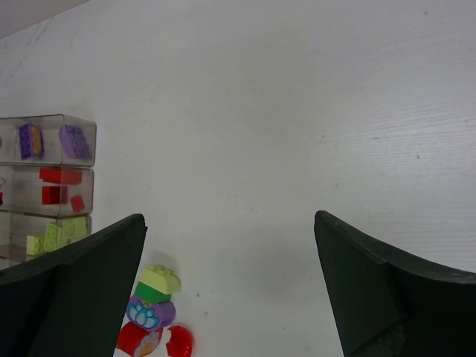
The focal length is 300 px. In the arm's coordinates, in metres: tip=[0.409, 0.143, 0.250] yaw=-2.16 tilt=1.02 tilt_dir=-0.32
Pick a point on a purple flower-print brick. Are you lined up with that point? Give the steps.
Purple flower-print brick: at (151, 316)
Where the gripper would land if it went straight down: (309, 210)
Error right in the image ≈ -0.210 m
Error up in the image ≈ -0.141 m
Image right, in the arm's axes = (cos(yaw), sin(yaw)) = (cos(-2.16), sin(-2.16)) = (-0.556, -0.831)
Image up, in the arm's axes = (-sin(yaw), cos(yaw)) = (0.831, -0.556)
Move = error right × image right + error up × image up = -0.210 × (-0.556, -0.831) + (-0.141) × (0.831, -0.556) = (0.000, 0.253) m
Goal = tip + move = (0.409, 0.143) + (0.000, 0.253) = (0.409, 0.396) m
Distance to move = √(0.000² + 0.253²) = 0.253 m
Lined up (within 0.02 m)? 0.253 ≥ 0.02, so no
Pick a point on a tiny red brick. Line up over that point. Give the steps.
Tiny red brick: at (76, 201)
Where the gripper would land if it went straight down: (309, 210)
Error right in the image ≈ -0.357 m
Error up in the image ≈ 0.016 m
Image right, in the arm's axes = (cos(yaw), sin(yaw)) = (cos(-2.16), sin(-2.16)) = (-0.556, -0.831)
Image up, in the arm's axes = (-sin(yaw), cos(yaw)) = (0.831, -0.556)
Move = error right × image right + error up × image up = -0.357 × (-0.556, -0.831) + 0.016 × (0.831, -0.556) = (0.212, 0.288) m
Goal = tip + move = (0.409, 0.143) + (0.212, 0.288) = (0.621, 0.431) m
Distance to move = √(0.212² + 0.288²) = 0.358 m
Lined up already (within 0.02 m)? 0.358 ≥ 0.02, so no
